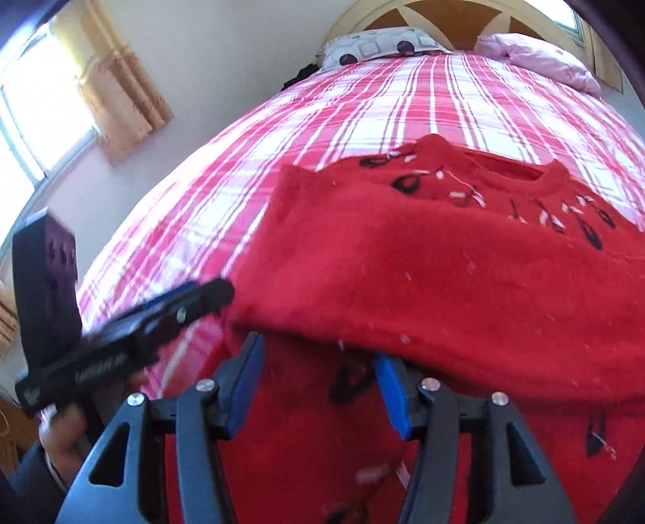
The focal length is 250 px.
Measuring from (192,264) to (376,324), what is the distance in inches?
7.66

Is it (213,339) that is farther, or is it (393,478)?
(213,339)

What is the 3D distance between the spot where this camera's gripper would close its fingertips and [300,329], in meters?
0.02

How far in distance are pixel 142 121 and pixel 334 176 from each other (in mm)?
1121

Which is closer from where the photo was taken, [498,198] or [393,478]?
[393,478]

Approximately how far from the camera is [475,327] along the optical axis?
96 mm

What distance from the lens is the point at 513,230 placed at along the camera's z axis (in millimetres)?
117

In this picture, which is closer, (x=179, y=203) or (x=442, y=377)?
(x=442, y=377)

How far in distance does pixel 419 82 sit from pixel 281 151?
384 mm

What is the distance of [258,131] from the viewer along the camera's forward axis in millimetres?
416

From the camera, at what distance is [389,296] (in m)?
0.11

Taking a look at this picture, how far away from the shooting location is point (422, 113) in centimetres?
26.1

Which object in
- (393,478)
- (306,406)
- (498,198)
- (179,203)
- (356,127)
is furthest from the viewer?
(179,203)

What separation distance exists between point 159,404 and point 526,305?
17.1cm

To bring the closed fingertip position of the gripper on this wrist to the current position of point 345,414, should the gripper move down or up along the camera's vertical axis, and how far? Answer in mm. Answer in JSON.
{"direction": "down", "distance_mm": 29}

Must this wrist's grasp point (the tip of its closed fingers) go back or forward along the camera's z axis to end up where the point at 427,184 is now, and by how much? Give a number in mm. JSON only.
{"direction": "forward", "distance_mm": 37}

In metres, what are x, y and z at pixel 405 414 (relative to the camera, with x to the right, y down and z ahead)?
(0.029, 0.044, 0.066)

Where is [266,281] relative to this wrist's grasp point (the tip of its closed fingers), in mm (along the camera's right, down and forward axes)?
(-31, -32, 21)

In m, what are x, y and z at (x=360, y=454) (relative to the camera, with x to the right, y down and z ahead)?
(0.021, 0.082, 0.089)

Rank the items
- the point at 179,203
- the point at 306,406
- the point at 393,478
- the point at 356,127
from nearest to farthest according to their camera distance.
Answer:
the point at 393,478 → the point at 306,406 → the point at 356,127 → the point at 179,203

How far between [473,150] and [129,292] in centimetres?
40.5

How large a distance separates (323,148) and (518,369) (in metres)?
0.29

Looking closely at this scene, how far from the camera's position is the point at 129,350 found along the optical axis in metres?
0.08

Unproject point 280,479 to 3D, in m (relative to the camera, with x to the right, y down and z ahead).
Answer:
(-0.017, 0.099, 0.089)

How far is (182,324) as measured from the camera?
4.45 inches

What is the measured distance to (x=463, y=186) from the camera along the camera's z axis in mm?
156

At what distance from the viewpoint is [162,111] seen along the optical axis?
840 mm
